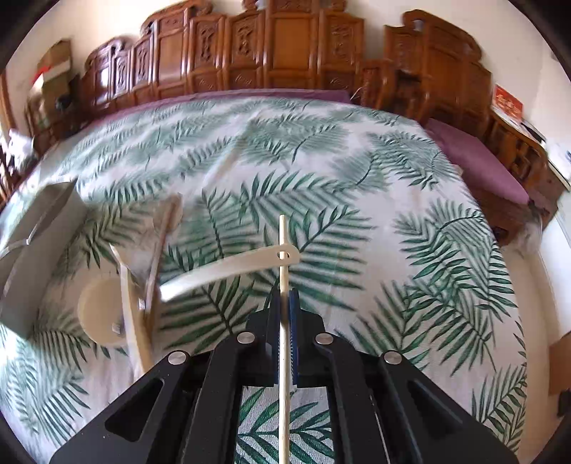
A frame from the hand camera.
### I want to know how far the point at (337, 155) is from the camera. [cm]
That's 26.5 centimeters.

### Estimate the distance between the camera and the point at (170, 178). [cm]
23.5 centimeters or so.

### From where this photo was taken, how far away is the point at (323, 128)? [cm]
It's roughly 32.2 centimeters from the lens.

